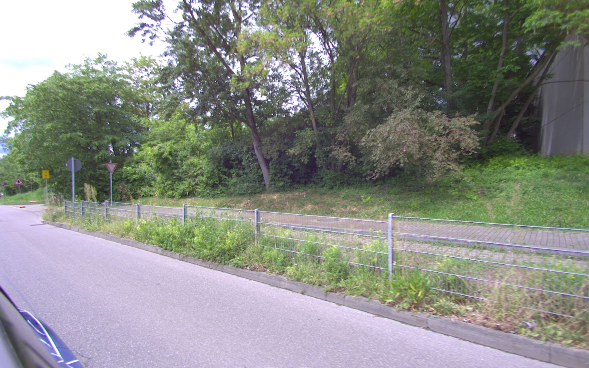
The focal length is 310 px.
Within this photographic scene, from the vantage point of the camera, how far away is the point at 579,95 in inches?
617

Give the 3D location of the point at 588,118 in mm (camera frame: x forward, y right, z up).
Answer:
(14793, 14412, 3038)

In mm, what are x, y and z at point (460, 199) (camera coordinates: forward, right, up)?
(10720, 5985, -548)

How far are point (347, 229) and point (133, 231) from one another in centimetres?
605

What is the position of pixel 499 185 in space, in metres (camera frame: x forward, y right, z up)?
(10.61, 7.28, -0.08)

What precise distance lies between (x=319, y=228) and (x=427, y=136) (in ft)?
16.5

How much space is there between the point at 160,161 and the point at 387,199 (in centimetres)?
1568

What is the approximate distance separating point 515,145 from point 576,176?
5.64 meters

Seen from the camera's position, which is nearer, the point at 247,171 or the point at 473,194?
the point at 473,194

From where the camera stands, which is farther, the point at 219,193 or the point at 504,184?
the point at 219,193

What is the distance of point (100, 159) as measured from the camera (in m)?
23.8

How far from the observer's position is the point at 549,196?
9220 millimetres

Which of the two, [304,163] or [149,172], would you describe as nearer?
[304,163]

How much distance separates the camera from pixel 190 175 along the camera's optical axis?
791 inches

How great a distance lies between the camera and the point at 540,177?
10738 mm

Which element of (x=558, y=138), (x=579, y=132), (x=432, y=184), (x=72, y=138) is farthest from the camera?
(x=72, y=138)

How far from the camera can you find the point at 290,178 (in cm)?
1679

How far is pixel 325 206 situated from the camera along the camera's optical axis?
511 inches

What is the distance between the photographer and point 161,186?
71.3 feet

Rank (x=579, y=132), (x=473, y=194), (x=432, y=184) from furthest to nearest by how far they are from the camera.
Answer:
(x=579, y=132), (x=432, y=184), (x=473, y=194)

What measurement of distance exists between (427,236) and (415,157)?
9.56ft

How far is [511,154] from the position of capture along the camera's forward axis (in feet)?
48.6

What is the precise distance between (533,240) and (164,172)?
2168cm
